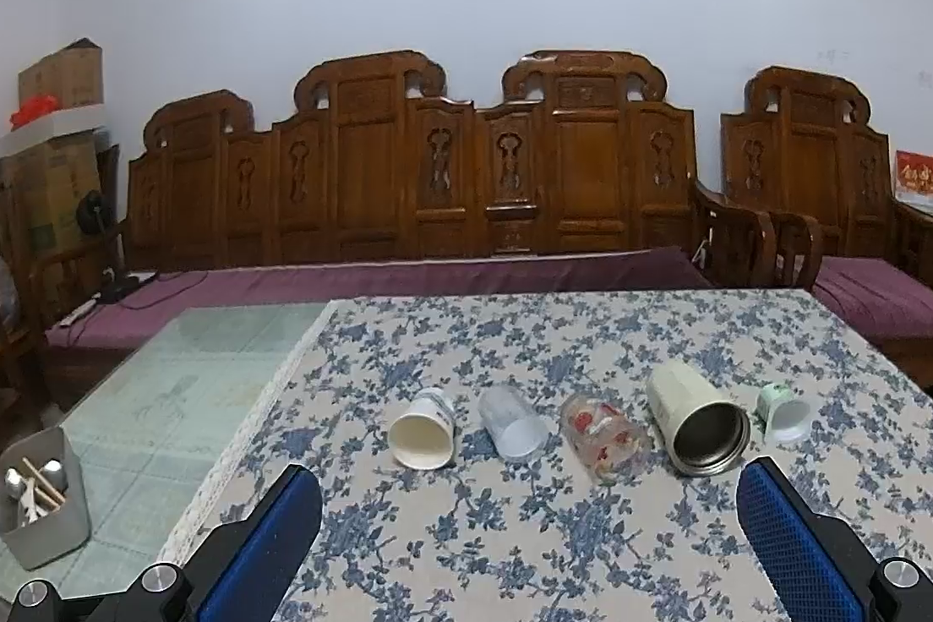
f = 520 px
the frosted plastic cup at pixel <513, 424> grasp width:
2.2 inches
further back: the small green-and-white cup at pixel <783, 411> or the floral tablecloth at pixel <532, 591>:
the small green-and-white cup
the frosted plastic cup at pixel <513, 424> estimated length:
3.6 inches
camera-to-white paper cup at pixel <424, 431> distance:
21.0 inches
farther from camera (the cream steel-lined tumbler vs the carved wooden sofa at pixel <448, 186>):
the carved wooden sofa
